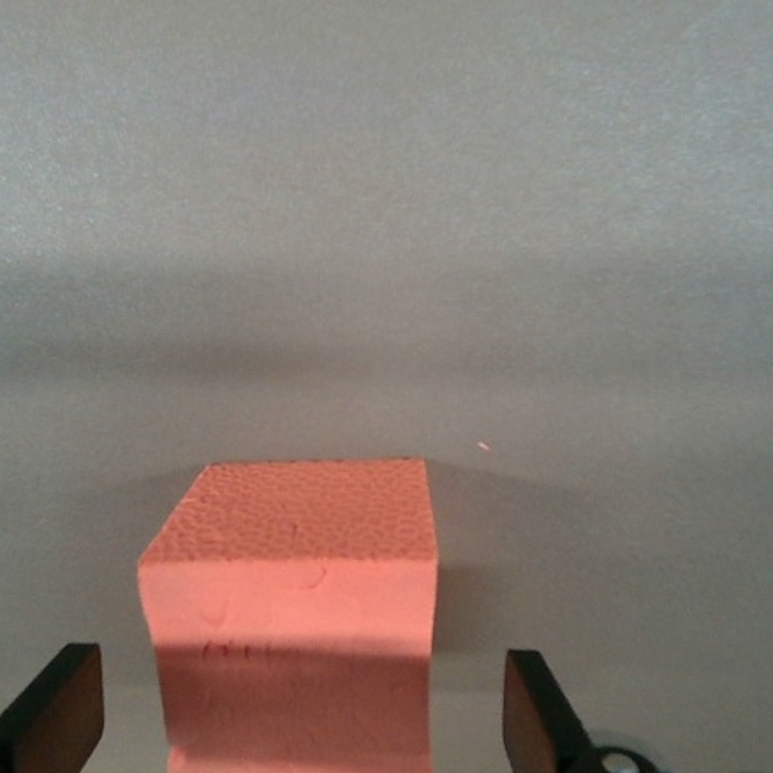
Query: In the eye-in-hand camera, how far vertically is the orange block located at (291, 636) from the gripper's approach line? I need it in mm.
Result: up: 24
